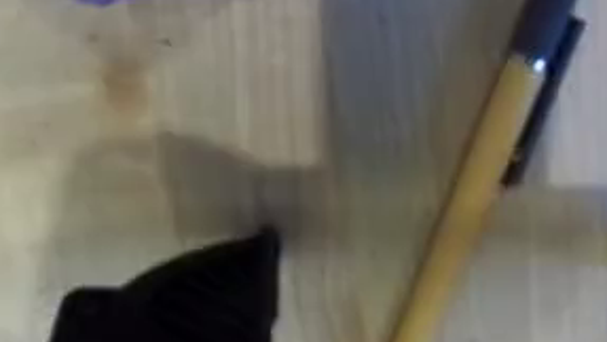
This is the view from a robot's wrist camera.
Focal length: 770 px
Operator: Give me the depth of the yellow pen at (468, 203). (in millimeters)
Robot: 197 millimeters or so.
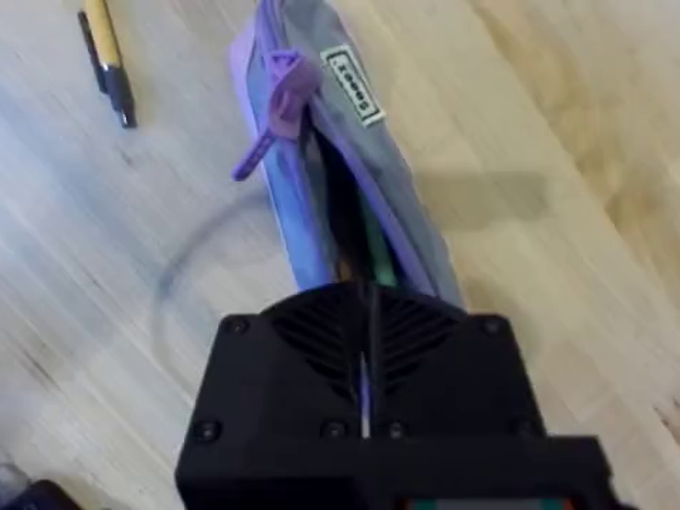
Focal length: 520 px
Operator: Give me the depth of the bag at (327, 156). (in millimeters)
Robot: 223 millimeters or so.
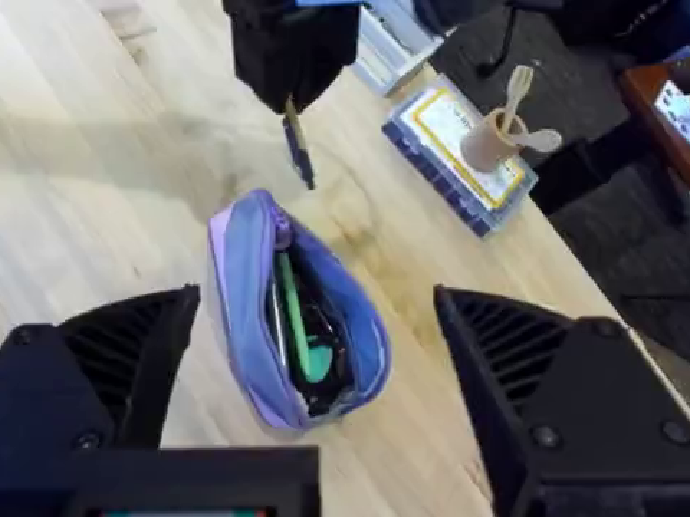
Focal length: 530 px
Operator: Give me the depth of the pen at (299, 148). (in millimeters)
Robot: 419 millimeters or so.
